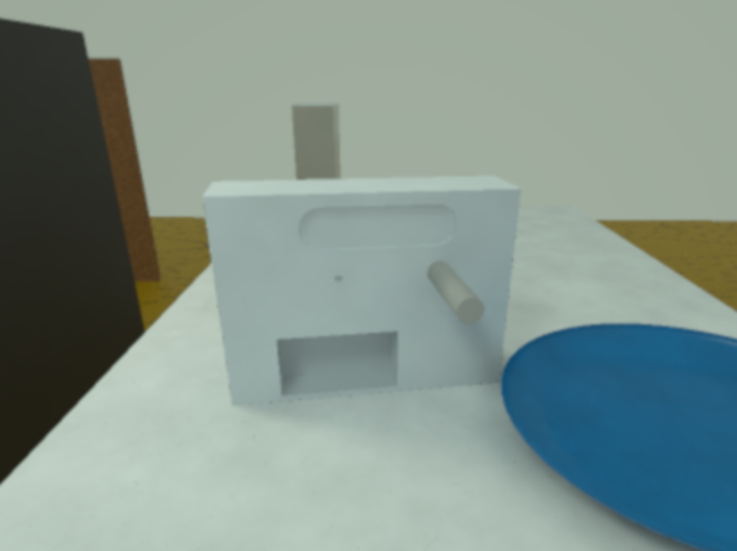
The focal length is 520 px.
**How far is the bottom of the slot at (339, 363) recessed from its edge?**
0.027 meters

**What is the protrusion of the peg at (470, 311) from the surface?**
0.070 meters

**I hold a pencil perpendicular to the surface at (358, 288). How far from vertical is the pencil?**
90°

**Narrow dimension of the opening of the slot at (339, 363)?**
0.046 meters

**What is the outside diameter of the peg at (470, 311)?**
0.017 meters

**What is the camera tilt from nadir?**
71°

